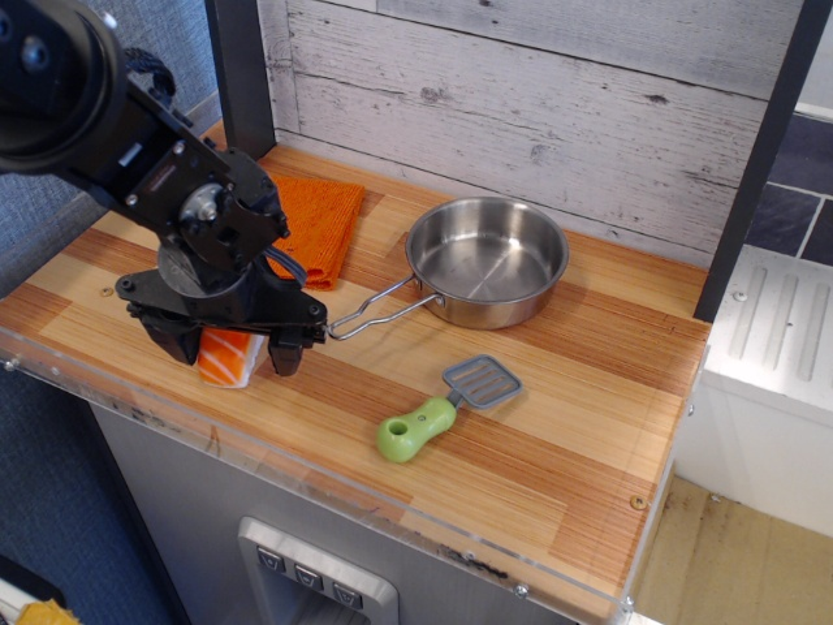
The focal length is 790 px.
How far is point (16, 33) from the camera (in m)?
0.180
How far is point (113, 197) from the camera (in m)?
0.249
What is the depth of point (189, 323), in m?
0.401
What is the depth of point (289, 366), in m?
0.414
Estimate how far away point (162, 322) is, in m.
0.390
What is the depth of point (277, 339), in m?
0.394
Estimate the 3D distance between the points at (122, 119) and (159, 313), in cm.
17.9
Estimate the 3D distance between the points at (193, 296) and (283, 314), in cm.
5.7
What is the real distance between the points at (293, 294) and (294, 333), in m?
0.020
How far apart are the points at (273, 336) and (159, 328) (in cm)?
5.6
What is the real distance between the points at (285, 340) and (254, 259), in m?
0.072
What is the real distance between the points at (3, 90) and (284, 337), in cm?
22.2
